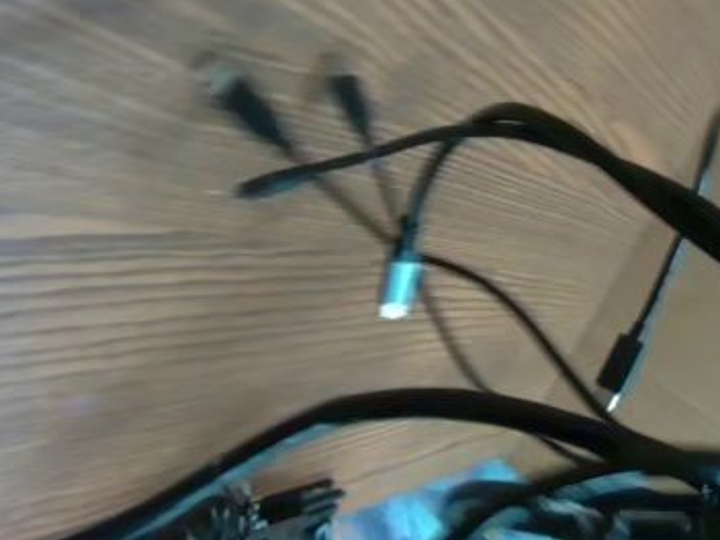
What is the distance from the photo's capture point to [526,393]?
784 mm

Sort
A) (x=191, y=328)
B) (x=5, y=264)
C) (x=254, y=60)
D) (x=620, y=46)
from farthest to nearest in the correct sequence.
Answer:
(x=620, y=46) → (x=191, y=328) → (x=254, y=60) → (x=5, y=264)

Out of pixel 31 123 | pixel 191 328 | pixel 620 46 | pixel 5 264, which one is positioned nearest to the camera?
pixel 31 123

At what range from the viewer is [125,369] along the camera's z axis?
0.348 meters

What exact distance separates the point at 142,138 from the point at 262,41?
6.5 centimetres

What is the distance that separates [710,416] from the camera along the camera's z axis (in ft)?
2.347

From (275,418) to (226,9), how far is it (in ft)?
0.871

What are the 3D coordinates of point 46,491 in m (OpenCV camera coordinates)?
(-0.154, 0.111, 0.355)

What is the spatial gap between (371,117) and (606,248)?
44.6 cm

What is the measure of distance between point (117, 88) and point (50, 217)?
0.187 feet

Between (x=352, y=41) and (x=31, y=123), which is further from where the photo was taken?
(x=352, y=41)

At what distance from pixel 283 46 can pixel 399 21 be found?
71 mm

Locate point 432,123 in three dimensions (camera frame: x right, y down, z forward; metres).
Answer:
(0.045, -0.088, 0.405)

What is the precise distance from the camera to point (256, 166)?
33.4 centimetres

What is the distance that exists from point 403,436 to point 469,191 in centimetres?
25.5

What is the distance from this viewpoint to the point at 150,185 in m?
0.303

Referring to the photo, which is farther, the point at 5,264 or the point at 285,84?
the point at 285,84

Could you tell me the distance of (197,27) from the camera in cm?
28.0

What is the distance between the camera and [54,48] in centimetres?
25.1

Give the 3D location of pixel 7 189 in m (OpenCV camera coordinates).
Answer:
(-0.126, -0.029, 0.266)

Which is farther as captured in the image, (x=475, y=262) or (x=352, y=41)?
(x=475, y=262)

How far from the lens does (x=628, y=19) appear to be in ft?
1.627

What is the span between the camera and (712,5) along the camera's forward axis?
1.896 feet
